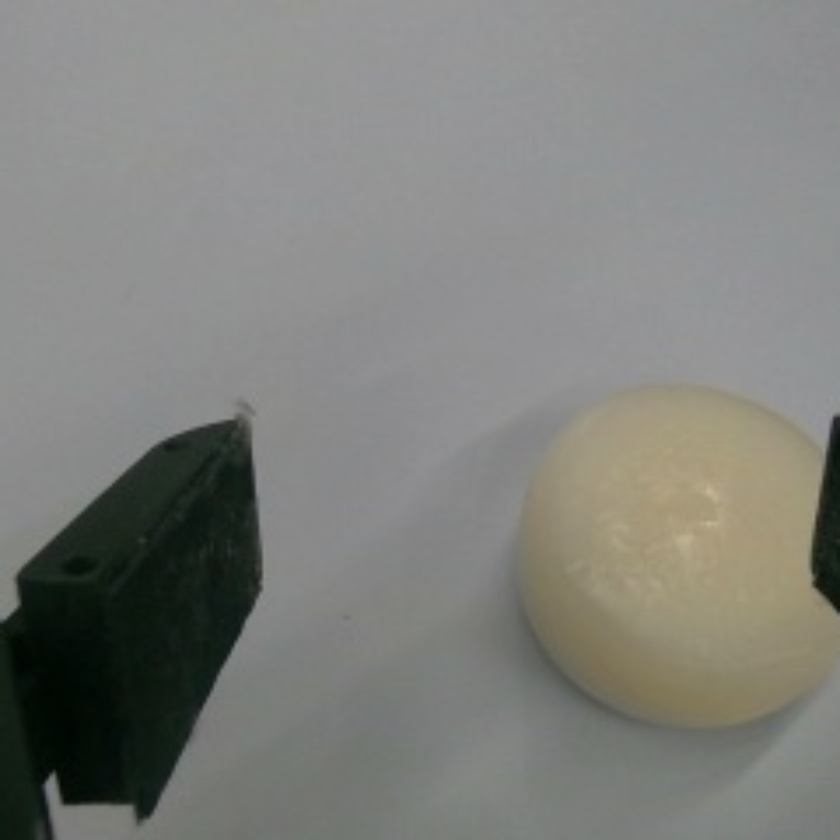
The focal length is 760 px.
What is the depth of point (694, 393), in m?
0.158
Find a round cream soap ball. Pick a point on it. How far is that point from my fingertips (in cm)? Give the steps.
Where the fingertips would meet: pixel (523, 470), depth ≈ 11.4 cm
Round cream soap ball: pixel (687, 624), depth ≈ 13.0 cm
Forward = object depth − fingertip depth = 13.0 − 11.4 = 1.6 cm
Right of the fingertips ≈ 3.0 cm
Down from the fingertips ≈ 2.8 cm
Total distance = √(forward² + right² + down²) = √(1.6² + 3.0² + 2.8²) = 4.4 cm
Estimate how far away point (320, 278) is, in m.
0.217
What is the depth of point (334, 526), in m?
0.173
